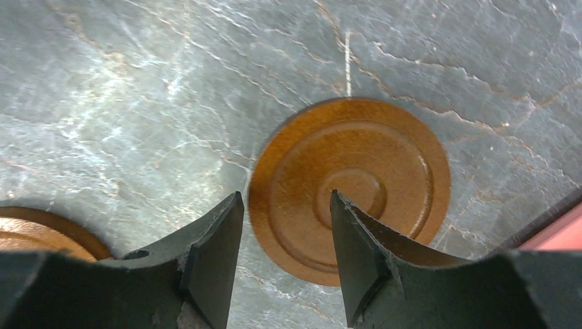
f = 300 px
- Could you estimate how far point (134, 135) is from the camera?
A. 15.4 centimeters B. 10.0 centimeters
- A.
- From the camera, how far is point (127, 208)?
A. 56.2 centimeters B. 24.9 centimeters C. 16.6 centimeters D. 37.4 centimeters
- C.
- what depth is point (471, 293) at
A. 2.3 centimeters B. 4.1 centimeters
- B.
